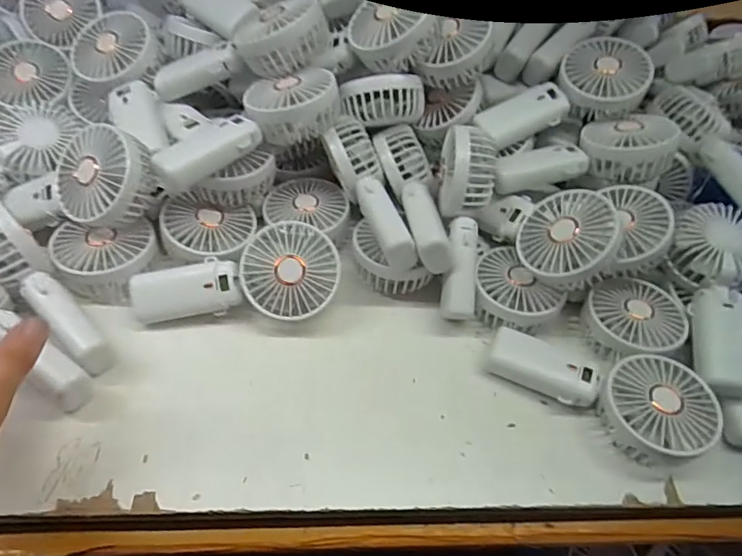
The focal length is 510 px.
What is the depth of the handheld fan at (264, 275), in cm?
45.1
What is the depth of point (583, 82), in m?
0.50
